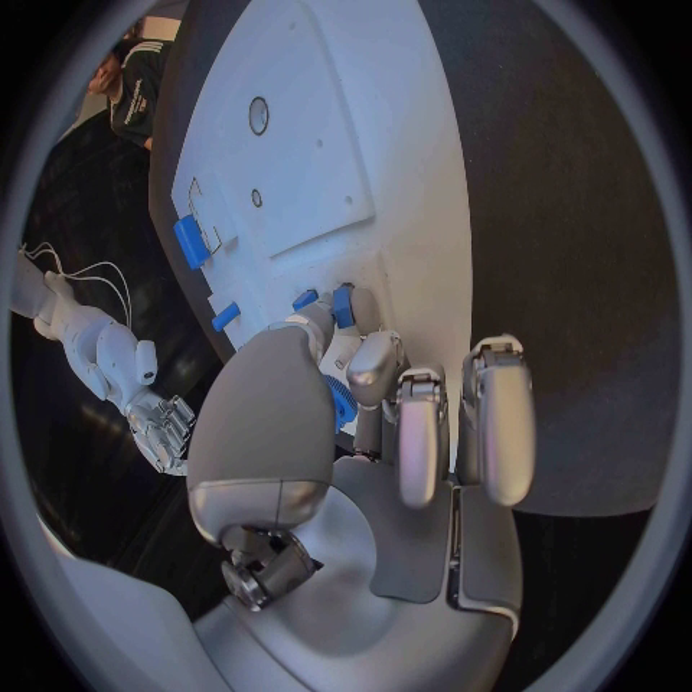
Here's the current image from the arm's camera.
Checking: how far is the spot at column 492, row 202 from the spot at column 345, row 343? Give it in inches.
approx. 5.4 in
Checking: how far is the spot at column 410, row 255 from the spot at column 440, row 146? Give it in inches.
approx. 2.0 in
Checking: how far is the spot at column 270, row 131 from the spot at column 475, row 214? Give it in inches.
approx. 5.0 in
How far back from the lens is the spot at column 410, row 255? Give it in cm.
approx. 10.4 cm
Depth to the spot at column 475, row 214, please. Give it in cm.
approx. 7.6 cm
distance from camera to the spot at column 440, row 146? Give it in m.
approx. 0.067 m
